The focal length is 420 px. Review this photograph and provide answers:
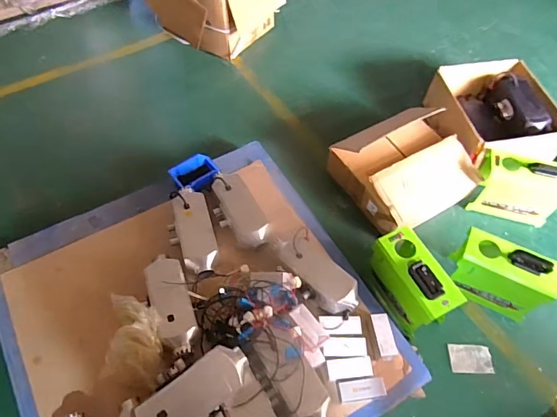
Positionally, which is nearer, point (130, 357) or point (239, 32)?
point (130, 357)

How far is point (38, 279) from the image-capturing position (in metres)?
1.368

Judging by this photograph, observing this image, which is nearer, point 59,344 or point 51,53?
point 59,344

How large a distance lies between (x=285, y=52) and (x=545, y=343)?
5.786ft

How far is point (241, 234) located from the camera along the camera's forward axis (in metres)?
1.450

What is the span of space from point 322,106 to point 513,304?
111.1cm

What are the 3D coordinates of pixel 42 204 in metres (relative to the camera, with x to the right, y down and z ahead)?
(-0.979, -0.017, 1.747)

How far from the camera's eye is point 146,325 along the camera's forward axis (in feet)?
3.967

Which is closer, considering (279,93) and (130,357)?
(130,357)

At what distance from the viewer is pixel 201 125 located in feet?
6.203

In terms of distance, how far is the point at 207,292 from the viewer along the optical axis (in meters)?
1.348

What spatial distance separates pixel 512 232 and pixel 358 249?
25.03 inches

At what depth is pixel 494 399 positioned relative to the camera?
1377mm

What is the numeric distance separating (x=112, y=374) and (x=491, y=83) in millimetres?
1873

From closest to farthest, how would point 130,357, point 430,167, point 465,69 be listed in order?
point 130,357 < point 430,167 < point 465,69

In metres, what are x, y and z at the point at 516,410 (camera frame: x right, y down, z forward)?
(0.771, 0.656, 1.363)

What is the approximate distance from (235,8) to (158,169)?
2.877ft

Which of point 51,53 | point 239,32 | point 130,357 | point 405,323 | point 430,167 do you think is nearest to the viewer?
point 130,357

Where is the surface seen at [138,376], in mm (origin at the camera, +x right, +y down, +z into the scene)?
(-390, 466, 1170)

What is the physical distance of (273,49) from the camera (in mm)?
2274

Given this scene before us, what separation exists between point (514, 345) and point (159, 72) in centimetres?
184.2

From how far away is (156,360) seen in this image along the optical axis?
46.50 inches

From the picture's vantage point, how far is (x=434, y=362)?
141.8 centimetres
